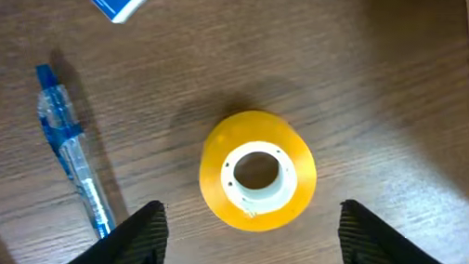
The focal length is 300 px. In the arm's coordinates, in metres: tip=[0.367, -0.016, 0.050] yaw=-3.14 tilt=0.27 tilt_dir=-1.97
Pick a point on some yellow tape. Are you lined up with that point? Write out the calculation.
Yellow tape: pixel (256, 171)
Where the gripper would land: (244, 164)
Error right in the image ≈ 0.008 m
Error up in the image ≈ -0.012 m
Image right, in the arm's axes = (cos(yaw), sin(yaw)) = (cos(-3.14), sin(-3.14)) = (-1.000, -0.002)
Image up, in the arm's axes = (-sin(yaw), cos(yaw)) = (0.002, -1.000)
Move = error right × image right + error up × image up = 0.008 × (-1.000, -0.002) + (-0.012) × (0.002, -1.000) = (-0.008, 0.012) m
Goal = tip + move = (0.367, -0.016) + (-0.008, 0.012) = (0.359, -0.004) m
Distance to move = √((-0.008)² + 0.012²) = 0.014 m
Lined up (within 0.02 m)? 0.014 < 0.02, so yes
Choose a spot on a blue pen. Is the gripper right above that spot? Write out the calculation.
Blue pen: pixel (75, 164)
Where the gripper would land: (244, 164)
Error right in the image ≈ -0.077 m
Error up in the image ≈ -0.001 m
Image right, in the arm's axes = (cos(yaw), sin(yaw)) = (cos(-3.14), sin(-3.14)) = (-1.000, -0.002)
Image up, in the arm's axes = (-sin(yaw), cos(yaw)) = (0.002, -1.000)
Move = error right × image right + error up × image up = -0.077 × (-1.000, -0.002) + (-0.001) × (0.002, -1.000) = (0.077, 0.001) m
Goal = tip + move = (0.367, -0.016) + (0.077, 0.001) = (0.444, -0.015) m
Distance to move = √(0.077² + 0.001²) = 0.077 m
Lined up (within 0.02 m)? 0.077 ≥ 0.02, so no
